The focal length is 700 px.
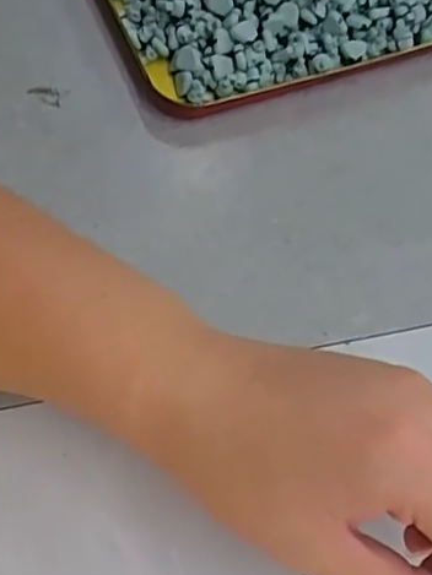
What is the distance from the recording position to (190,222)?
1.017ft

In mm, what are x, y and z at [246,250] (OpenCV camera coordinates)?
(13, -16, 307)

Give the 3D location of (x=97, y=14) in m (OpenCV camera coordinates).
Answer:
(-0.061, -0.140, 0.356)

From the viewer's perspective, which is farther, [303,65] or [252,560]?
[303,65]

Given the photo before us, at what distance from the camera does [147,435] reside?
21.1 centimetres

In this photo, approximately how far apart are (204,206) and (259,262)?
36mm

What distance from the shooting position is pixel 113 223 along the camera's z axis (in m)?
0.306

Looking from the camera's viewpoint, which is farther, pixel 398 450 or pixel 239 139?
pixel 239 139

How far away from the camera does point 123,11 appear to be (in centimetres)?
34.8

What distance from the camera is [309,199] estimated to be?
321 millimetres

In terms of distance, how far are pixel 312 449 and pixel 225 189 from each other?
16.0 cm

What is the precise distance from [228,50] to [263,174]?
0.202ft

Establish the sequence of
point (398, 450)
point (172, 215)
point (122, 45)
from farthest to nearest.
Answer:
point (122, 45) → point (172, 215) → point (398, 450)

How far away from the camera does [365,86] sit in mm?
355

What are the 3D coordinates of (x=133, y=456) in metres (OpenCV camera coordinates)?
(-0.032, 0.065, 0.267)

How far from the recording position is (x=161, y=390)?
0.669 feet

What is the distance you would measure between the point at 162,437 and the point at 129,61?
21.4cm

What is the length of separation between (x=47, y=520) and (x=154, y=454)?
76 mm

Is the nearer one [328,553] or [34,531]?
[328,553]

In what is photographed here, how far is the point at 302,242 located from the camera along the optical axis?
1.025ft

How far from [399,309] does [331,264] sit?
1.37 inches

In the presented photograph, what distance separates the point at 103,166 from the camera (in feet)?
1.038

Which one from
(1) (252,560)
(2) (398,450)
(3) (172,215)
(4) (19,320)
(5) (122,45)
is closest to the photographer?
(2) (398,450)
